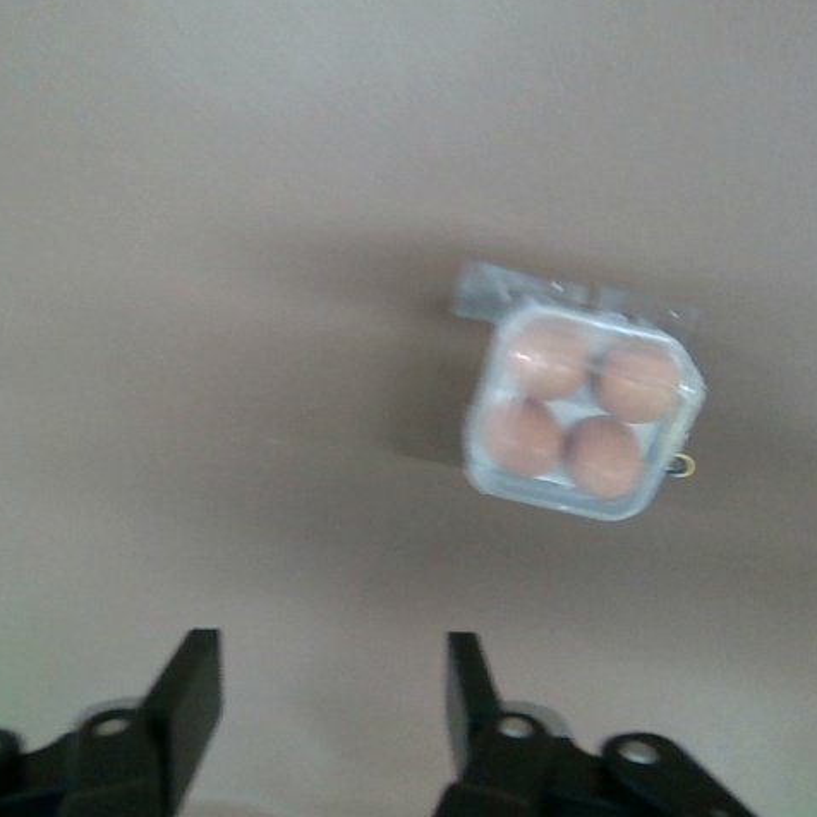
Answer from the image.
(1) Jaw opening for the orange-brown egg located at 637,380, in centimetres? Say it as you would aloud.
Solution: four centimetres
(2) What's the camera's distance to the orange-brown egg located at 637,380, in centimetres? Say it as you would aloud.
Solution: thirty-three centimetres
